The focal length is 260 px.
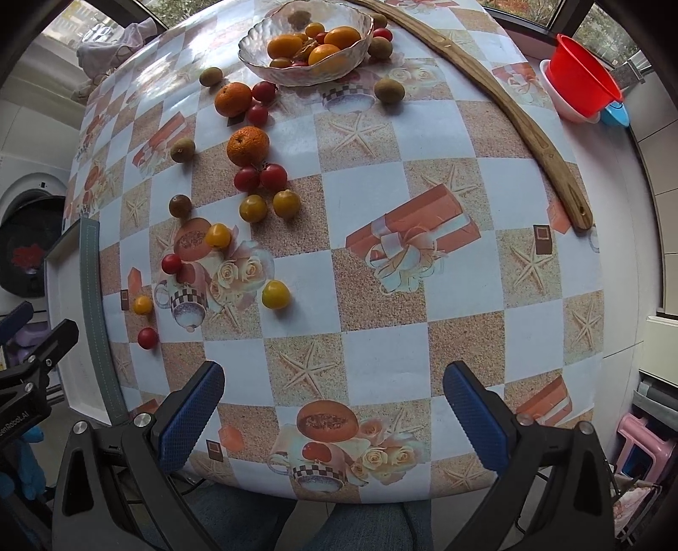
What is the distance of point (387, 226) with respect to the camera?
0.188 m

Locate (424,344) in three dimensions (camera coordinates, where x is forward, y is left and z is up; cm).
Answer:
(18.6, -7.0, -4.2)

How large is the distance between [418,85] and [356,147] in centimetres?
9.5

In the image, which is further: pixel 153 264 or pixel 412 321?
pixel 153 264

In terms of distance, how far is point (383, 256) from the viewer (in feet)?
0.621

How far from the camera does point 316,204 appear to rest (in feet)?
0.648

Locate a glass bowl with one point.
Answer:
(305, 43)

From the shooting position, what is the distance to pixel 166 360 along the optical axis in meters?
0.231

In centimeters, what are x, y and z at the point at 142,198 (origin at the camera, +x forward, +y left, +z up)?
(23.2, 22.3, 10.7)

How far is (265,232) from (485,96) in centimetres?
24.7

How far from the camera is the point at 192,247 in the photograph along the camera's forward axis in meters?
0.219

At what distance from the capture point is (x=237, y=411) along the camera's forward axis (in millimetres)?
216

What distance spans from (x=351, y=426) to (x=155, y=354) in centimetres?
21.8

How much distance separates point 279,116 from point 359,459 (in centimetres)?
31.7

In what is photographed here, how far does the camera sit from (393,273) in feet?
0.620

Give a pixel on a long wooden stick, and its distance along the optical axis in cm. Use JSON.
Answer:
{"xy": [508, 110], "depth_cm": 15.3}

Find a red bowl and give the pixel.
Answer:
(582, 76)

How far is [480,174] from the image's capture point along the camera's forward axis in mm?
173

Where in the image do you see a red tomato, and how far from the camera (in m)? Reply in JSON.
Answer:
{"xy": [147, 338], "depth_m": 0.218}

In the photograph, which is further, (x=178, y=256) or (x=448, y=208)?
(x=178, y=256)
